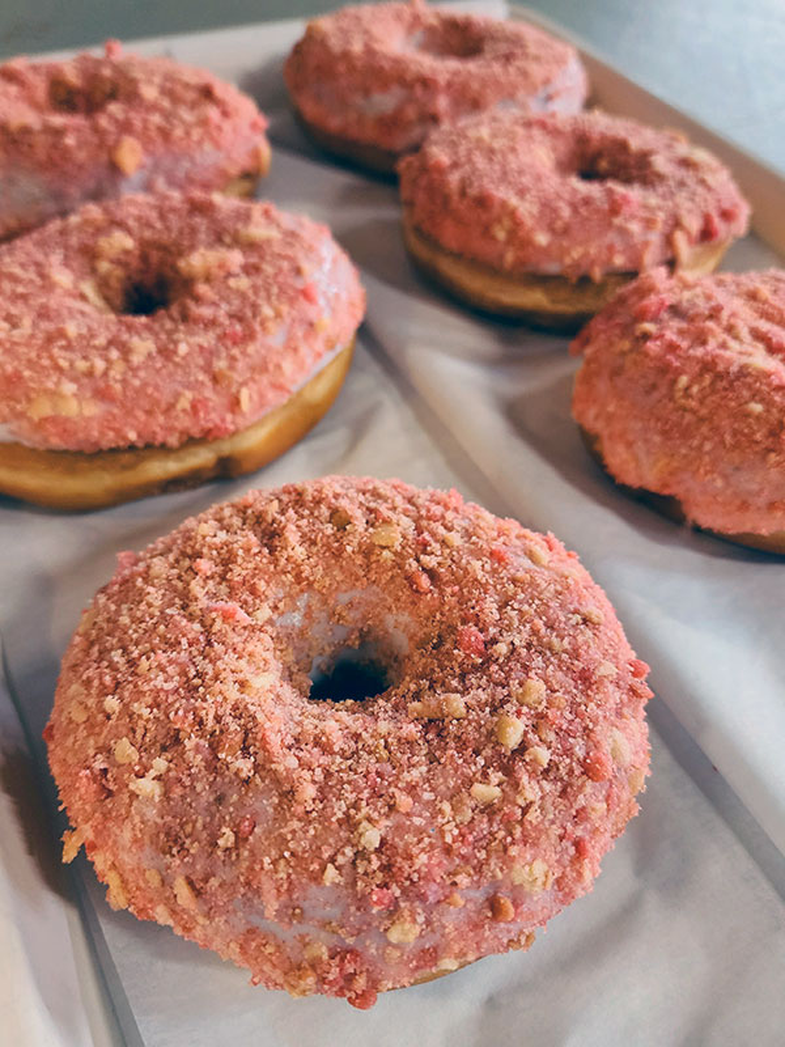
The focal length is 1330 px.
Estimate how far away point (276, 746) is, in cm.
20.3
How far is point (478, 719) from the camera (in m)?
0.21
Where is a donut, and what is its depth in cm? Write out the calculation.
Location: (349, 733)
Endpoints: (46, 738), (643, 723)
Span in pixels = √((643 - 46)² + (738 - 723)²) = 597 px
Physical span ≈ 9.3 cm
Depth = focal length × physical span / span in pixels = 1330 × 9.3 / 597 = 20.7 cm
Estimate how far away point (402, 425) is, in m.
0.30
